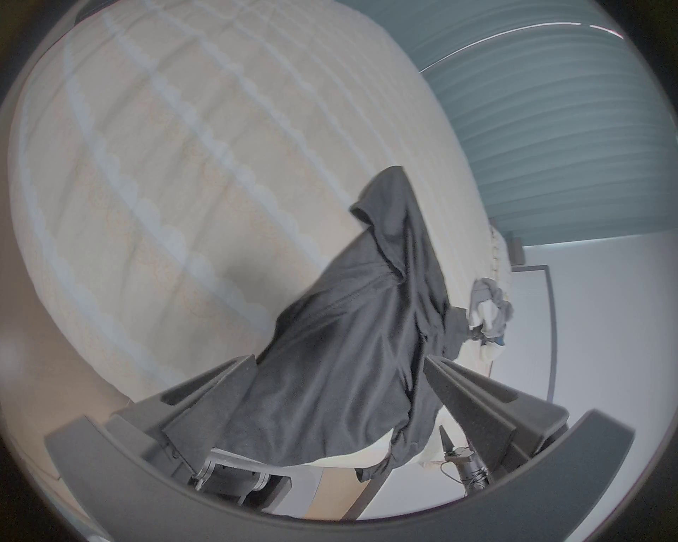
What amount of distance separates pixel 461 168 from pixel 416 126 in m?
0.48

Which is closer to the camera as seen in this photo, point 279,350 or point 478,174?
point 279,350

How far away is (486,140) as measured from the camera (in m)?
0.91

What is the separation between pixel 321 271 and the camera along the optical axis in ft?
0.57

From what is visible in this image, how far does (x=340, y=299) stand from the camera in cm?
17.8

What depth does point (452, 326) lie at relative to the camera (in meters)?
0.34

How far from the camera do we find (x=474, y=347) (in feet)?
1.99

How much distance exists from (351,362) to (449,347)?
11.43 inches

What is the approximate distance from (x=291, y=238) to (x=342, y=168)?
0.365 ft

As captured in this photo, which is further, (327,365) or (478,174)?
(478,174)

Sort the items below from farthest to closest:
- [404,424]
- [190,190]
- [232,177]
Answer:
1. [404,424]
2. [232,177]
3. [190,190]

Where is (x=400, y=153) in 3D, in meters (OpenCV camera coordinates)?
(0.115, -0.216, 0.292)

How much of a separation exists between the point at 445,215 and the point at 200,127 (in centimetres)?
49.8

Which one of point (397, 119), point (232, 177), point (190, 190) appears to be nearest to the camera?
point (190, 190)

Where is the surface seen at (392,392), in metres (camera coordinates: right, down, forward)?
(0.079, 0.175, 0.230)

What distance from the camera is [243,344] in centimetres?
12.6

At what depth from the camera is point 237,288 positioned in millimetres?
127

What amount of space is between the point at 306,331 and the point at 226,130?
0.627ft

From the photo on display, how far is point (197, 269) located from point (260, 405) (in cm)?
11.6

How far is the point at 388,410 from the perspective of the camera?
0.722 feet

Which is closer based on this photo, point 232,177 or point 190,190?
point 190,190

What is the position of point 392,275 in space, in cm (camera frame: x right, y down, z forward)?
(7.2, 0.6, 23.6)

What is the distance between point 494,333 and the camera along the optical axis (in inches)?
18.80
